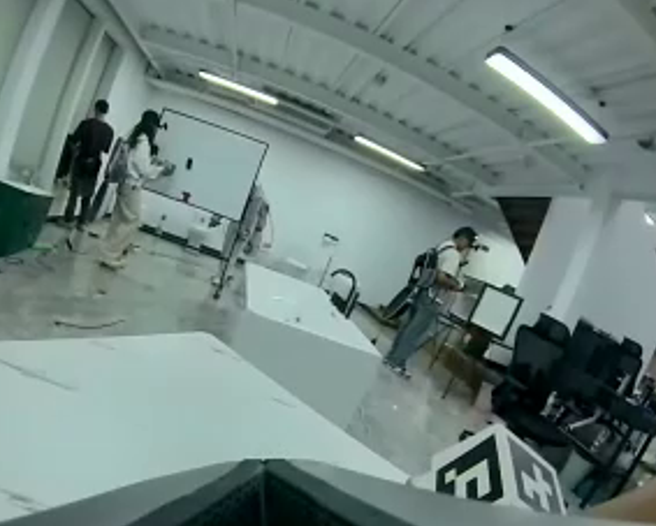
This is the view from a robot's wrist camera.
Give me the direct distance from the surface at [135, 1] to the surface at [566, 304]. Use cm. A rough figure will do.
Approximately 606 centimeters.
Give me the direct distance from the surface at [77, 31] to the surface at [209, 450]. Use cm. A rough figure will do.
Approximately 484 centimeters.
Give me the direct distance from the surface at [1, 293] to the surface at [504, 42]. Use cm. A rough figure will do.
Approximately 413 centimeters.
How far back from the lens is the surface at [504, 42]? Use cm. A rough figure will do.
Around 250 centimeters.
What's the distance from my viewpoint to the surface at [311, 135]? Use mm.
4707 millimeters from the camera.
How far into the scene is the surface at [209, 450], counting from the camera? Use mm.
Roughly 377 millimeters from the viewpoint.
